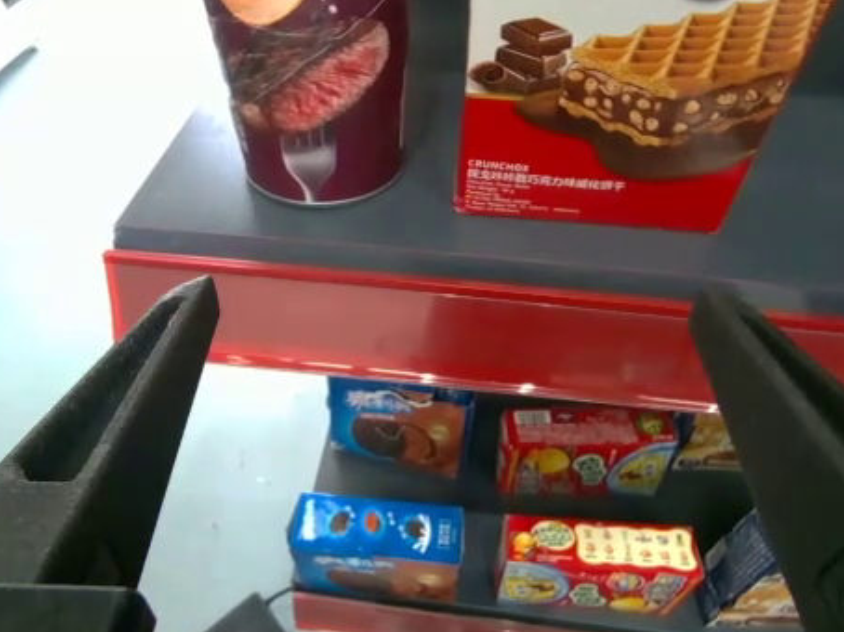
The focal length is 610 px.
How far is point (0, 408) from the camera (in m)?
1.201
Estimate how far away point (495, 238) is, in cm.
22.0
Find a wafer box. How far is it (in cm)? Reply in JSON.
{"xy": [631, 86], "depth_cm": 18.5}
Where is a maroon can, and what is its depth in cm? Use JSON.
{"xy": [313, 49], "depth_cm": 19.3}
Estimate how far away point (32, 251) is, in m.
1.463
